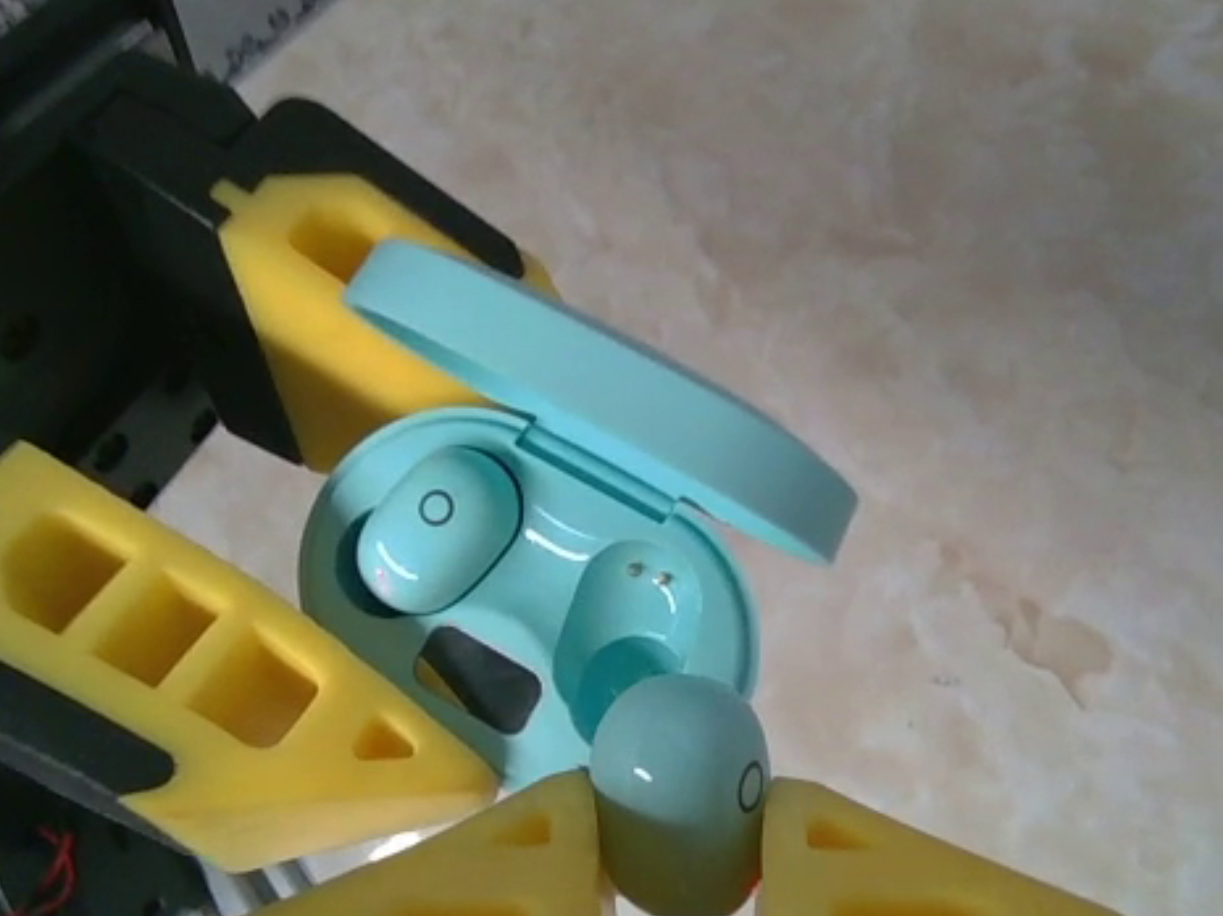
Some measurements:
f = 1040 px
Considering only width, is the earbud @ column 443, row 527 too wide to pass between fingers opened to 0.04 metres?
Answer:
Nope.
Relative to the light-blue charging case @ column 622, row 448, how far left/right, up/down and forward/back is the earbud @ column 443, row 527, using the camera's directions? Round it.
Answer:
0.02 metres to the left, then 0.01 metres down, then 0.02 metres forward.
